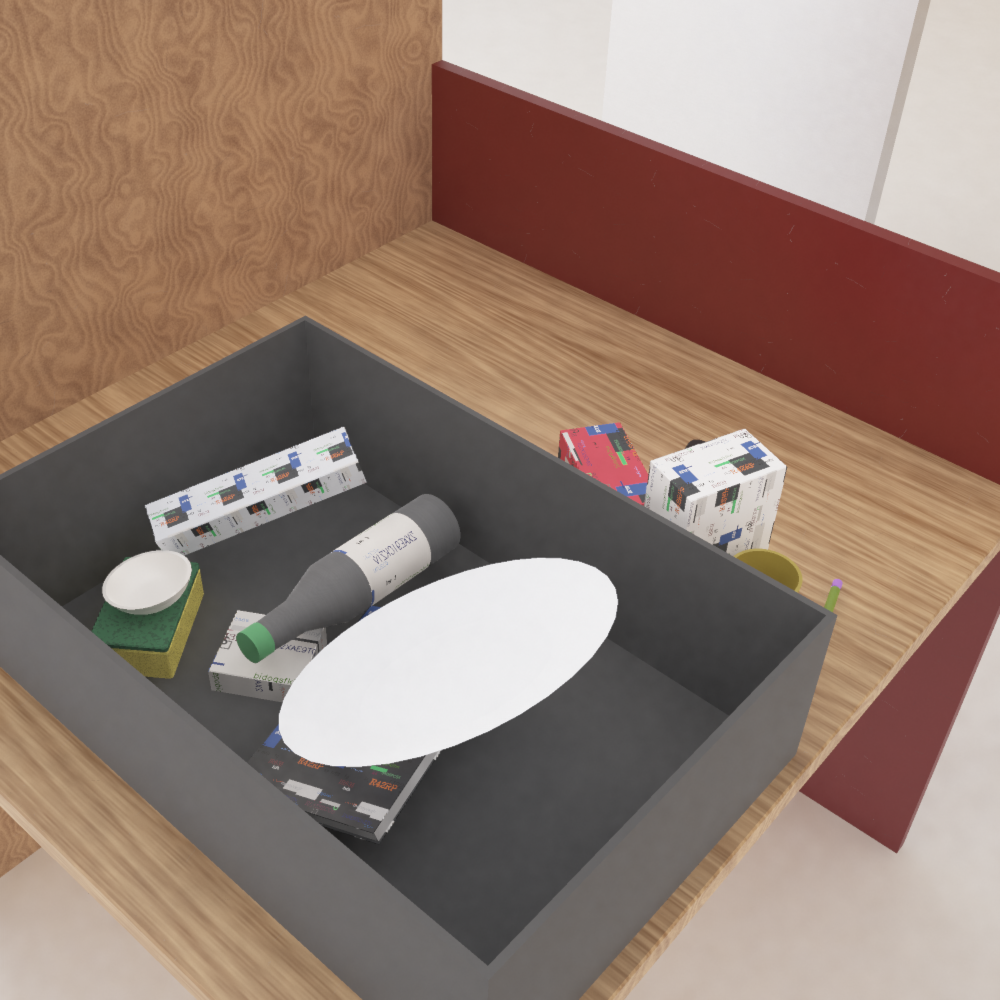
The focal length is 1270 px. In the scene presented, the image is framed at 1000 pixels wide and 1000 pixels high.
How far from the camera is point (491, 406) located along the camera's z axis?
1.436 metres

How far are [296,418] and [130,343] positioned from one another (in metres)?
0.263

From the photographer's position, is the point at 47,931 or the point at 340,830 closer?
the point at 340,830

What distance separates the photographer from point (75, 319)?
136.2 cm

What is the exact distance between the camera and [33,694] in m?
1.092

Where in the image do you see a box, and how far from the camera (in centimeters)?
[255, 493], 113.9 centimeters

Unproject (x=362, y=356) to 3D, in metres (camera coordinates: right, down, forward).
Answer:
(-0.132, -0.137, 1.213)

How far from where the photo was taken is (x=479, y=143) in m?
1.624

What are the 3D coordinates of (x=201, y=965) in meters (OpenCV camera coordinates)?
(-0.216, 0.336, 0.915)

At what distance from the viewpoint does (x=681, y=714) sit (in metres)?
1.102

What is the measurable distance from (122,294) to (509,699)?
30.55 inches

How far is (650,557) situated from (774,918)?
0.823 metres

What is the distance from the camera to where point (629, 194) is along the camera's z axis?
1502 mm

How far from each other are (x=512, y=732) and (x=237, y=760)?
0.989 ft

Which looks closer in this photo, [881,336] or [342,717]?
[342,717]

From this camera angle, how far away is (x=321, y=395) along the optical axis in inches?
51.00

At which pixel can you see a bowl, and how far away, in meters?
(147, 582), 1.138 meters

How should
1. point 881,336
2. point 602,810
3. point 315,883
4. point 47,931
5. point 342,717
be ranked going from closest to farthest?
point 315,883 → point 342,717 → point 602,810 → point 881,336 → point 47,931

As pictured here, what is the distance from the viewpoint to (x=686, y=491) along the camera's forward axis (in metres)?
1.064
